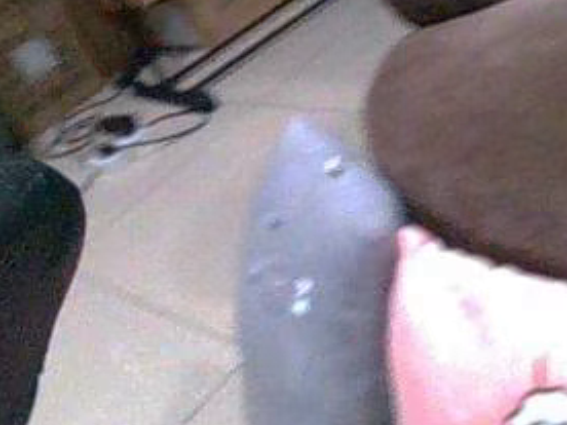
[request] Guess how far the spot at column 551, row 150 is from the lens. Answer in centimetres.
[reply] 56.8
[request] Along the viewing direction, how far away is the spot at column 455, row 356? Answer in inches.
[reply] 21.9
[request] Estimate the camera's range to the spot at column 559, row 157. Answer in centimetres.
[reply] 56.0
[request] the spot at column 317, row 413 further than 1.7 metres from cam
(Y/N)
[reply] N
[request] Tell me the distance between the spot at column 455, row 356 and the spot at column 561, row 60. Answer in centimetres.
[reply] 23.8
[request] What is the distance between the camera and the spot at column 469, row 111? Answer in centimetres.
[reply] 64.6
